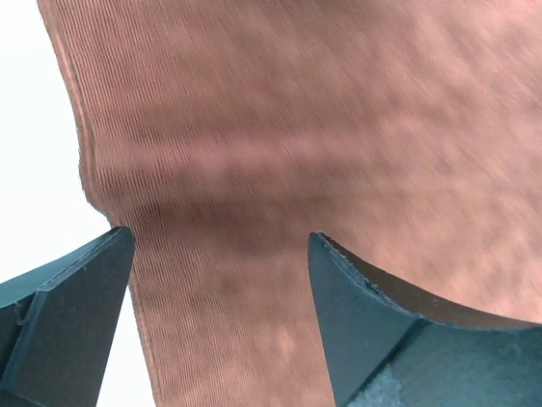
Determine the left-right offset of the brown cloth near [264, 103] from the fingertips. Reply in plain English. Best guess: 1.8 centimetres to the right.
How far in the gripper's pointing direction does the brown cloth near [264, 103] lie beyond the fingertips? Reply in plain English. 4.6 centimetres or so.
